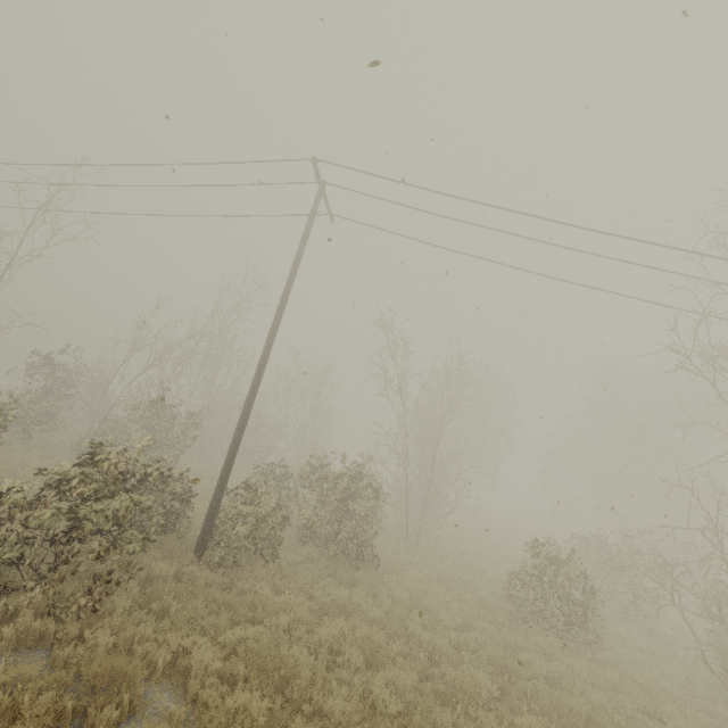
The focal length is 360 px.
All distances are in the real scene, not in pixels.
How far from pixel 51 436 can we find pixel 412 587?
20.7 meters

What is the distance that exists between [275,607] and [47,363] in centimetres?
1796

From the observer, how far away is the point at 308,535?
13.8 meters

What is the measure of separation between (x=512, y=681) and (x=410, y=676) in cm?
293

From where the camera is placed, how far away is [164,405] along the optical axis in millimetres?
16531

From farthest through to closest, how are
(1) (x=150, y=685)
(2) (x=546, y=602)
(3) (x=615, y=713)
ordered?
(2) (x=546, y=602), (3) (x=615, y=713), (1) (x=150, y=685)

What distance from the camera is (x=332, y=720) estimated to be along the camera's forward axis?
17.4 feet

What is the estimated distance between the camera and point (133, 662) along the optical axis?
5.03 metres

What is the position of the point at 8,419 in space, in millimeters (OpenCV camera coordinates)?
(-9735, 1511, 9969)

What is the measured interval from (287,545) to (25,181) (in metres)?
18.8

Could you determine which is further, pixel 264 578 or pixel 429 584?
pixel 429 584

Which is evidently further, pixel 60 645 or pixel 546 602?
pixel 546 602

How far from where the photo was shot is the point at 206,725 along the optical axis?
4.58m

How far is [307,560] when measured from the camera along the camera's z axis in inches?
482

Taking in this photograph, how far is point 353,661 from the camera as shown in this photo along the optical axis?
6.86 m

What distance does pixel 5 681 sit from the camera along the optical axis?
489 cm

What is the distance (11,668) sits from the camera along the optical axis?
469 cm

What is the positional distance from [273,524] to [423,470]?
366 inches

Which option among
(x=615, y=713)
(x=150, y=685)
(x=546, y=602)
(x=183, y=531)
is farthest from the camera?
(x=546, y=602)

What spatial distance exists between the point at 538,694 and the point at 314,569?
6.36 m

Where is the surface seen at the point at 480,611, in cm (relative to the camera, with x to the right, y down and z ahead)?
(368, 781, 1149)

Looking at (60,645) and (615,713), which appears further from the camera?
(615,713)

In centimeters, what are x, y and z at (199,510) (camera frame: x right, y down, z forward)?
(-615, 547, 1362)
